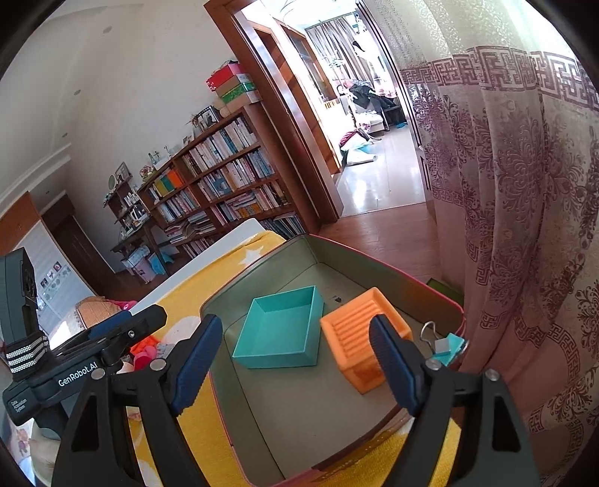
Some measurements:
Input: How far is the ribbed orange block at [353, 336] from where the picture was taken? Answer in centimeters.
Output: 15.1 cm, roughly.
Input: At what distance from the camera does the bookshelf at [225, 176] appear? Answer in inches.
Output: The bookshelf at [225, 176] sits about 65.0 in away.
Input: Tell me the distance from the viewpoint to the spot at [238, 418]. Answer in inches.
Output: Around 6.0 in.
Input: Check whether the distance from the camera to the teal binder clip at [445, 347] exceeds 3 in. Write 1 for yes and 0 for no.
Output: 1
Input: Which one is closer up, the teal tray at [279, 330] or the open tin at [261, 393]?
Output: The open tin, I think.
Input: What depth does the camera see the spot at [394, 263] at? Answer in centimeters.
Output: Roughly 123.0 cm from the viewpoint.
